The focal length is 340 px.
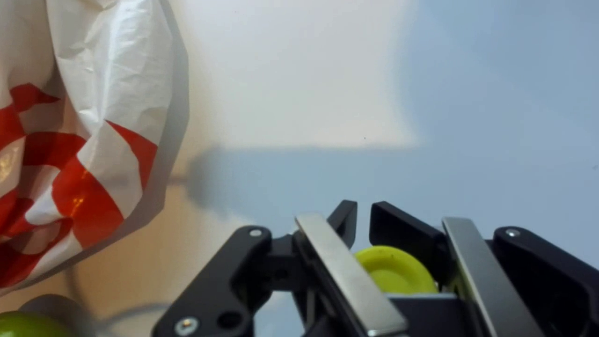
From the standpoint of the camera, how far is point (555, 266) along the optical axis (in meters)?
0.102

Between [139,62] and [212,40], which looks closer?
[139,62]

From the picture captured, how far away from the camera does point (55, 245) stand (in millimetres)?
178

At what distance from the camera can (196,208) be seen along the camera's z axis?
226 millimetres

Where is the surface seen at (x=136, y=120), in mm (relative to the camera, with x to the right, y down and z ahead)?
(-84, -26, 176)

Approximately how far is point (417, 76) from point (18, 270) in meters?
0.251

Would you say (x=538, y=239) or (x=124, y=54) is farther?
(x=124, y=54)

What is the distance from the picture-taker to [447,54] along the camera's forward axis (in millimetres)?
213

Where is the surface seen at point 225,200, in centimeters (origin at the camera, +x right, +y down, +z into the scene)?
(-4.9, 1.9, 22.4)

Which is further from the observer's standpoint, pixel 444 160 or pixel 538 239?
pixel 444 160

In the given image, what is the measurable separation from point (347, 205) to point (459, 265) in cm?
6.4

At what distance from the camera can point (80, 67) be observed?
0.592 feet

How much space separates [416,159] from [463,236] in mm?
105

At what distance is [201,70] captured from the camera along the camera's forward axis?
230 mm

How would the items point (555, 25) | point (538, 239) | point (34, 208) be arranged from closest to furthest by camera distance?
point (538, 239) → point (34, 208) → point (555, 25)

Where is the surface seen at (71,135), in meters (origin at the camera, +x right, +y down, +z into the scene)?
(-0.131, -0.020, 0.196)

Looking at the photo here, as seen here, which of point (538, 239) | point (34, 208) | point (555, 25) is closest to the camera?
point (538, 239)

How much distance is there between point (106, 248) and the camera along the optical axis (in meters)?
0.231

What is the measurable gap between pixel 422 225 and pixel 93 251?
21.4cm

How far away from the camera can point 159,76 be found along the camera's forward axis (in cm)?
18.7

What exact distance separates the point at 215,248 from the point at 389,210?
0.121 metres

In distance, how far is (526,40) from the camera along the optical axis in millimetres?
208

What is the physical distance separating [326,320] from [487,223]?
0.523ft
